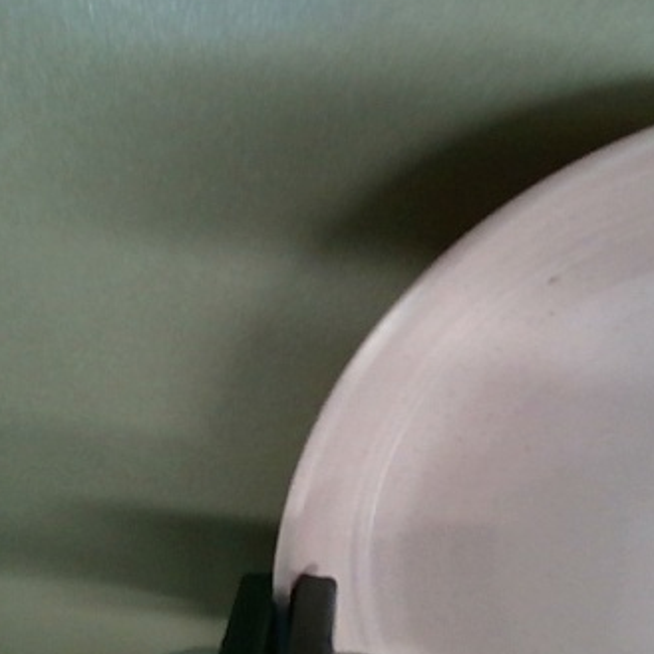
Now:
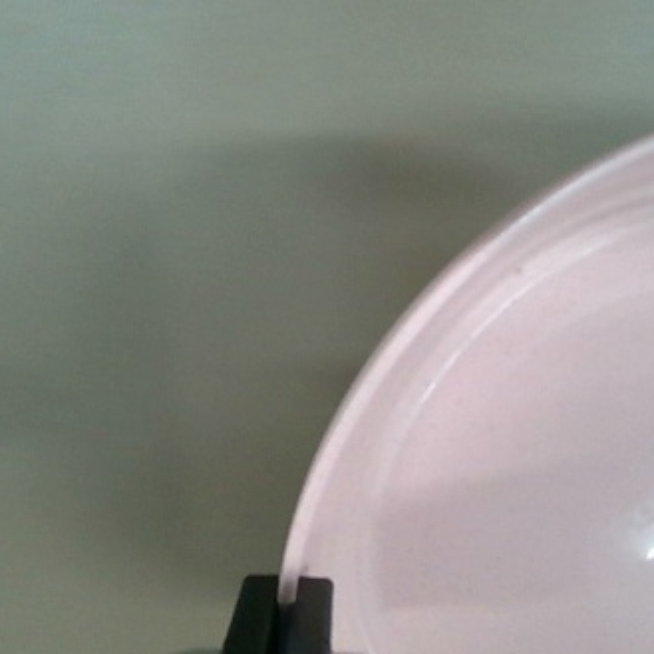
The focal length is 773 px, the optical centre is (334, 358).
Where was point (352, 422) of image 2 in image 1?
moved
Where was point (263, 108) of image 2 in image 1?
out of view
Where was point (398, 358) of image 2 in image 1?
moved
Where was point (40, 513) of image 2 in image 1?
out of view
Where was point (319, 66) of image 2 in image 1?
out of view
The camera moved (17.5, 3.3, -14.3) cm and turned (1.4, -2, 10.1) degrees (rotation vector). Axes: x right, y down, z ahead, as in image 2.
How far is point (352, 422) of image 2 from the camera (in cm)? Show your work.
Match in image 1: it moved, so can't triangulate
Depth ~ 15.7 cm
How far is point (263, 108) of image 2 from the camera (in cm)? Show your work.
Match in image 1: out of view, so can't triangulate
Depth ~ 27.9 cm
